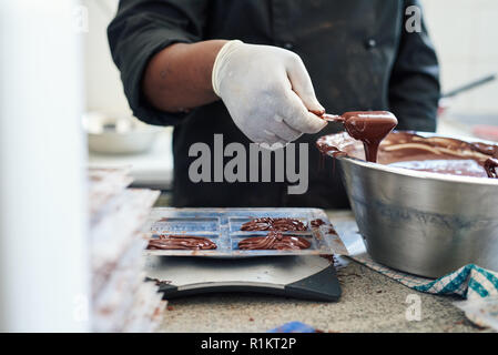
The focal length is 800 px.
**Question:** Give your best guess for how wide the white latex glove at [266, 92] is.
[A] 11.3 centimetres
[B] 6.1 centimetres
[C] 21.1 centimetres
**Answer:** [A]

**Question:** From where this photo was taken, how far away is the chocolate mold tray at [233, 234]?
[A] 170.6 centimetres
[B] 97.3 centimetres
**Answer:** [B]

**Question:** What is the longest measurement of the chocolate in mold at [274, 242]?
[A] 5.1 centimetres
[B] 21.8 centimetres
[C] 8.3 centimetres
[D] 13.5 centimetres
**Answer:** [C]

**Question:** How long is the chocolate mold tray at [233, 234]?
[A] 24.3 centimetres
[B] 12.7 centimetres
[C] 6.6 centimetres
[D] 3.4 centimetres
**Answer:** [A]

